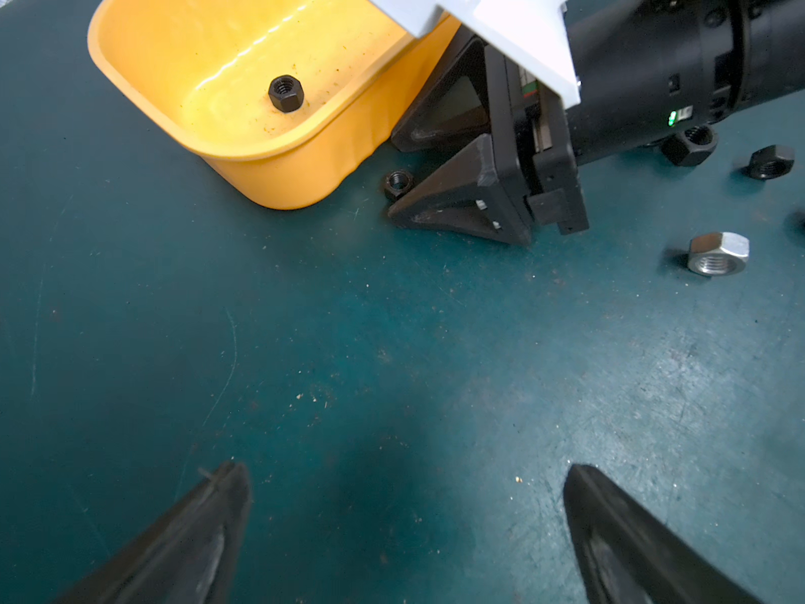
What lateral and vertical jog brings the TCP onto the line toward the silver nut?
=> 0.161m to the right / 0.026m up
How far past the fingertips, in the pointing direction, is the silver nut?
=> about 0.102m
